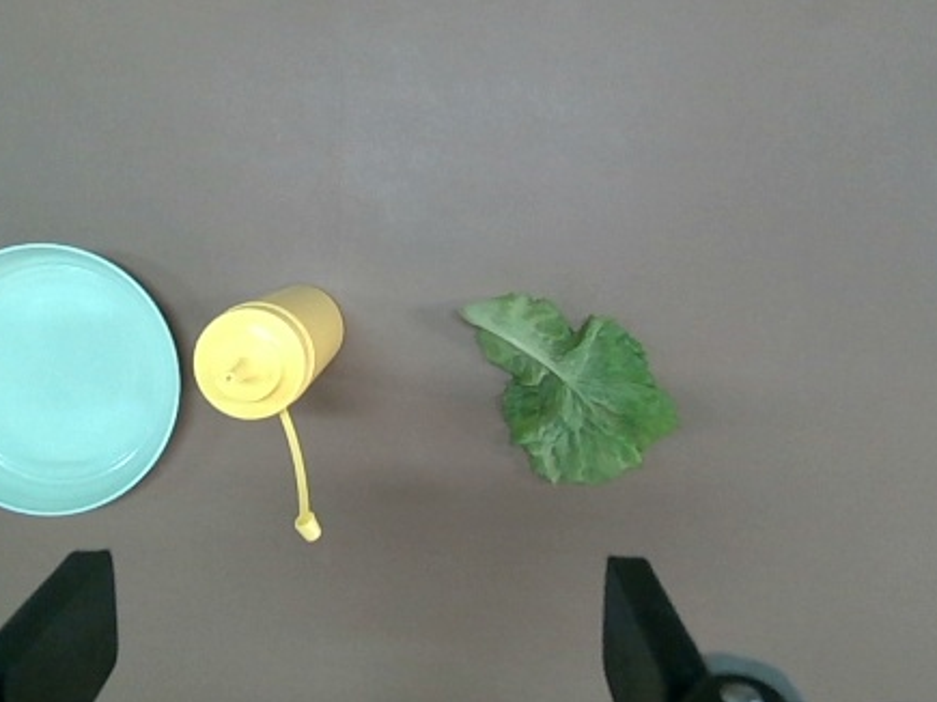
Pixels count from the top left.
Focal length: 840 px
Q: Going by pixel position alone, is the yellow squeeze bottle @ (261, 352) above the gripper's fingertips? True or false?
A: true
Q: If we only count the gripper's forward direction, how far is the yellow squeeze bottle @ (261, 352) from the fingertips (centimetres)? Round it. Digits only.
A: 28
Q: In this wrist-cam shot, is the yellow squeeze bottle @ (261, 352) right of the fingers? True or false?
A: false
